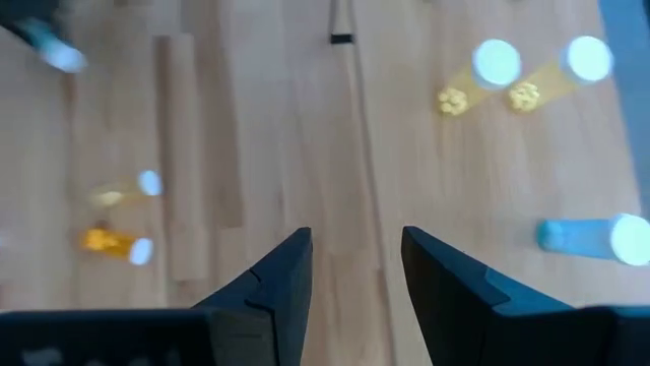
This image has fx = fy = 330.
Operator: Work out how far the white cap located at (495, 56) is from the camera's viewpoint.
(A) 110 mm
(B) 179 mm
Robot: (B) 179 mm
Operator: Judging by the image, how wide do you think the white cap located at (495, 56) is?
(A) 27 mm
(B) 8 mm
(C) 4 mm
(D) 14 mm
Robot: (A) 27 mm
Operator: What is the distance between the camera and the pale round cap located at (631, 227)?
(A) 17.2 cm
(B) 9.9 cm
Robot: (A) 17.2 cm
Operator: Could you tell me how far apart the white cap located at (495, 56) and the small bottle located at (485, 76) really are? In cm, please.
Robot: 1.3 cm
